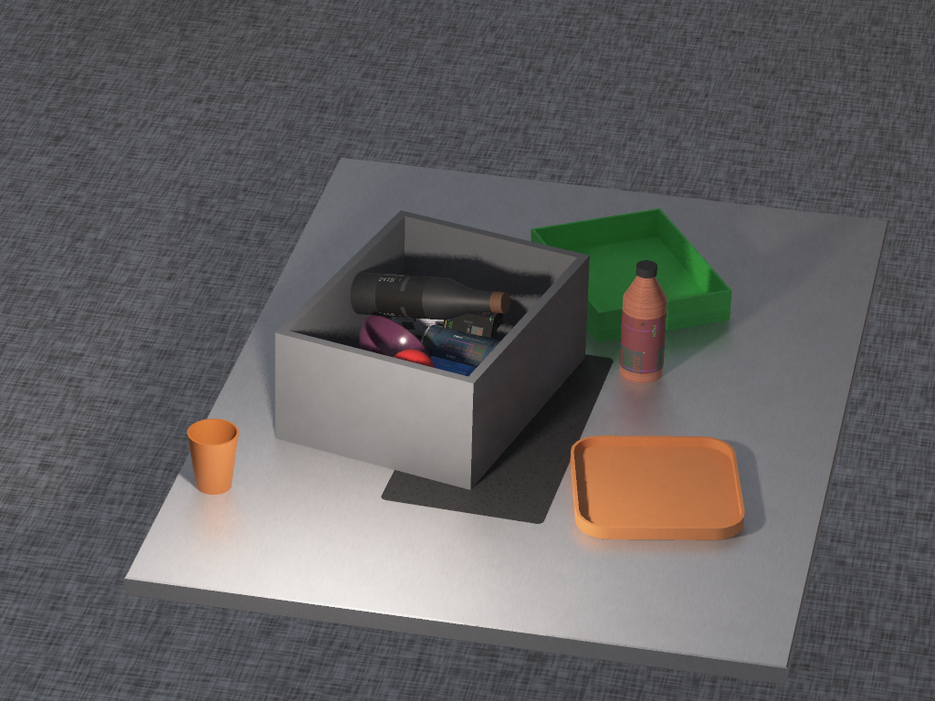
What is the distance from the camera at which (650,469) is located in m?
5.125

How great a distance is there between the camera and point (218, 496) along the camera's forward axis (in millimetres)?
5048

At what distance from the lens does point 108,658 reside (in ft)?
19.258

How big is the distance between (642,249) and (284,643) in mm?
873

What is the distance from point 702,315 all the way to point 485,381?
21.97 inches

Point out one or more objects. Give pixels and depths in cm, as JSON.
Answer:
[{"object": "tray", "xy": [656, 487], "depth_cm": 508.5}, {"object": "bin", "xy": [617, 269], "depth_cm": 561.5}]

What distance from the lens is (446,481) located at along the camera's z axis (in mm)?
5086

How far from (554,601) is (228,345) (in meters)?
1.985

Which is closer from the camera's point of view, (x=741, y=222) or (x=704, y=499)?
(x=704, y=499)

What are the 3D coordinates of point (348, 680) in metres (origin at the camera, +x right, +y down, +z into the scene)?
(-0.188, 0.520, 5.834)

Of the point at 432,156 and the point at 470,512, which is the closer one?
the point at 470,512

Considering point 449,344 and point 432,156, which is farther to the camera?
point 432,156

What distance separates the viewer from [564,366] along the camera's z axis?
5316 millimetres

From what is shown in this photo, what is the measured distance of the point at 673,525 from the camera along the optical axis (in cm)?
500.4

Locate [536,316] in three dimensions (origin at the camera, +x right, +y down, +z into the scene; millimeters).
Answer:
(96, -48, 5156)

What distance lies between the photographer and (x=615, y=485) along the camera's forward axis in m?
5.088

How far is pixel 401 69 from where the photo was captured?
771.8cm

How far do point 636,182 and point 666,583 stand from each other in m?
2.505
